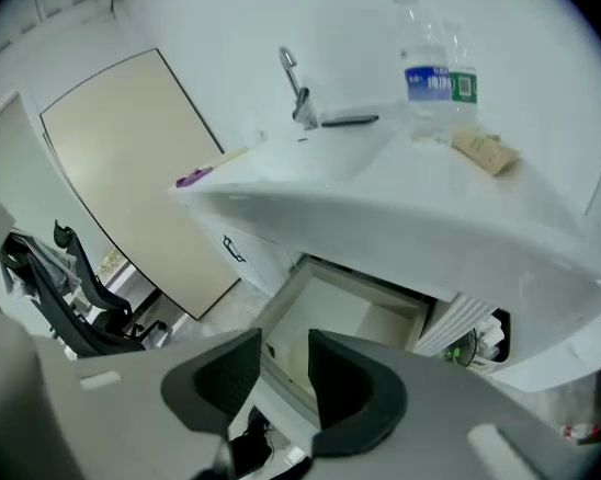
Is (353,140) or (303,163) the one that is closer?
(353,140)

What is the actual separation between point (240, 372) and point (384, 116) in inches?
21.08

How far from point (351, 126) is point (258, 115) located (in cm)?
48.7

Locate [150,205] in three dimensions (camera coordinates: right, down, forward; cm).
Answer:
(-85.6, -21.4, 74.0)

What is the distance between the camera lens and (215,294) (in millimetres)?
1055

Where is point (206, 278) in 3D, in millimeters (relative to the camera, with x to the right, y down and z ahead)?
(-636, 261, 1005)

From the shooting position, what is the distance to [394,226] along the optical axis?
0.092 meters

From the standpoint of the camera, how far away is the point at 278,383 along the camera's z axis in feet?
0.646

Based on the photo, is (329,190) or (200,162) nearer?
(329,190)

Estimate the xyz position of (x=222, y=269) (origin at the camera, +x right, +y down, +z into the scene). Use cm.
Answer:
(-54.8, 20.0, 107.3)

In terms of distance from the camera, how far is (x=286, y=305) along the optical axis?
0.335 meters

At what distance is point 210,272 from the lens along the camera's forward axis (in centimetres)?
101.8

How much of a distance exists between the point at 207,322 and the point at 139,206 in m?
0.868

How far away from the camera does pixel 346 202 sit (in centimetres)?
10.4

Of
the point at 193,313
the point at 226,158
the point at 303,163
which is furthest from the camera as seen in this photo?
the point at 193,313

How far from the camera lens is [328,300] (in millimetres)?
329

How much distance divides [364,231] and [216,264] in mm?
1131

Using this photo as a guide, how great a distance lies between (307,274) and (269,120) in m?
0.673

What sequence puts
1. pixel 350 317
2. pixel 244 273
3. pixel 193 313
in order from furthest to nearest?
1. pixel 193 313
2. pixel 244 273
3. pixel 350 317

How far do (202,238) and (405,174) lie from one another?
1104 mm

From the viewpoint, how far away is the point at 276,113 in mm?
590

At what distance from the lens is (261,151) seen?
65.5cm
